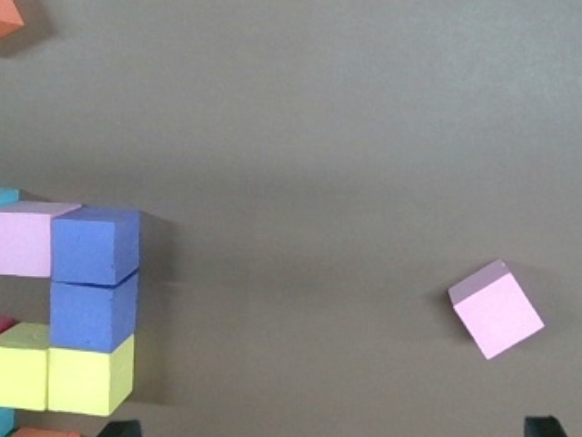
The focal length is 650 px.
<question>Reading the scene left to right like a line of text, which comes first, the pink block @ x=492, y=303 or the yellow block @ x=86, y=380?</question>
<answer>the yellow block</answer>
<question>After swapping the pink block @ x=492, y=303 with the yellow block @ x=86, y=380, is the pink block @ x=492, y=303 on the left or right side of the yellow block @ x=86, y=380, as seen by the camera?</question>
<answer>left</answer>
